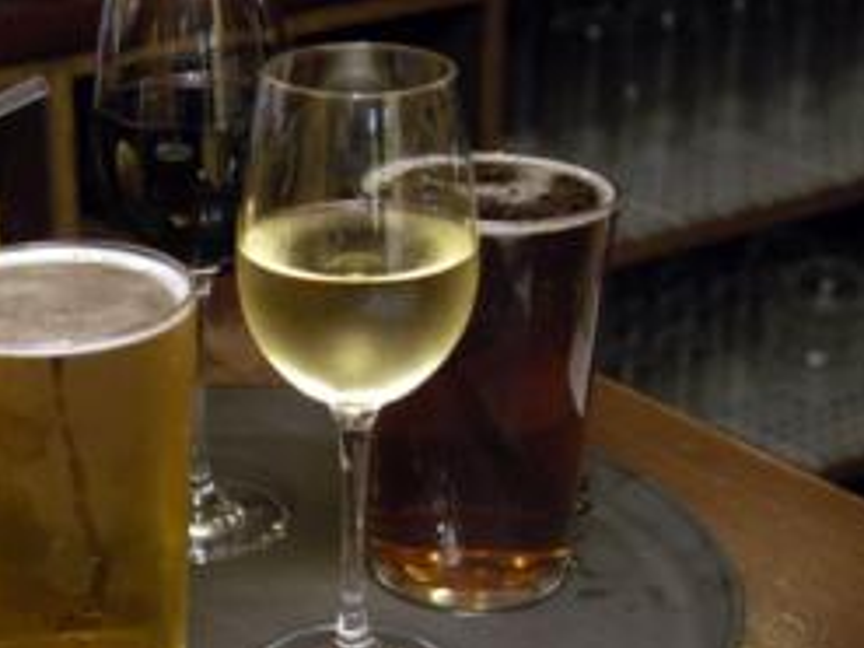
> Need depth of the glass of dark ale at x=501, y=404 from the camera.
roughly 1142 millimetres
> What is the real-world size of the glass of dark ale at x=501, y=404 at its longest?
roughly 156 millimetres
> Could you estimate how far the pint glass of lager at x=61, y=481 is from the camera?
roughly 1034 millimetres
